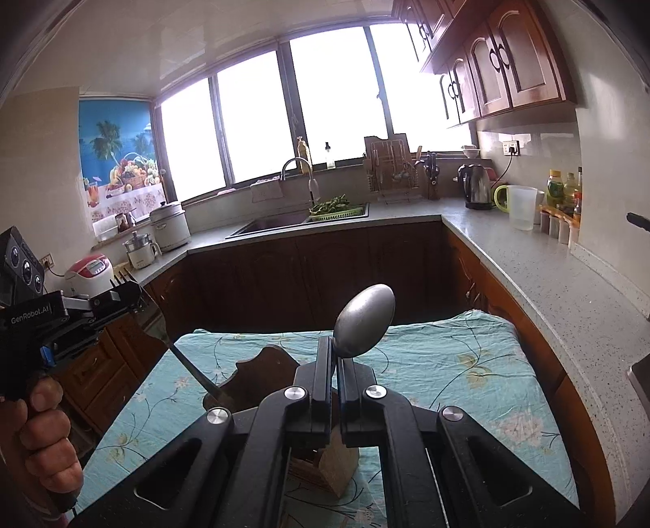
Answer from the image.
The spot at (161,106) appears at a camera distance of 1.46 metres.
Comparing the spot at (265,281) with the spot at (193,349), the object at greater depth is the spot at (265,281).
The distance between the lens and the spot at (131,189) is 1.38 metres.
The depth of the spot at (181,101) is 1.46 metres.
